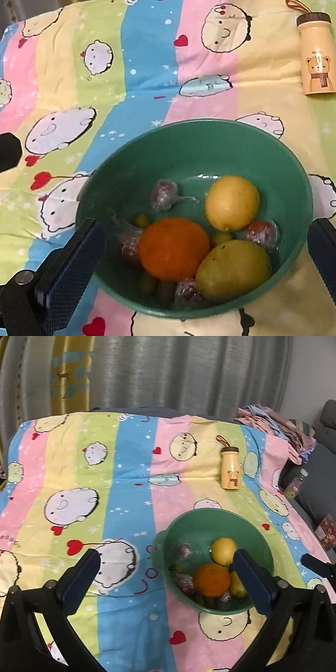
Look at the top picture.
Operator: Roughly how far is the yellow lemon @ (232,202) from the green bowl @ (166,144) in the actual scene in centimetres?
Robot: 10.3 cm
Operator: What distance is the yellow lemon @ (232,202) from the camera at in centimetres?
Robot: 25.0 cm
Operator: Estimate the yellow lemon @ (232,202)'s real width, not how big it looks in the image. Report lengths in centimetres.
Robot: 5.4 cm
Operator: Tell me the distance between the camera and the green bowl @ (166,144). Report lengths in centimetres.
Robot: 30.3 cm
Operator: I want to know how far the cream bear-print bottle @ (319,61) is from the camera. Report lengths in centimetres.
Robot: 39.8 cm
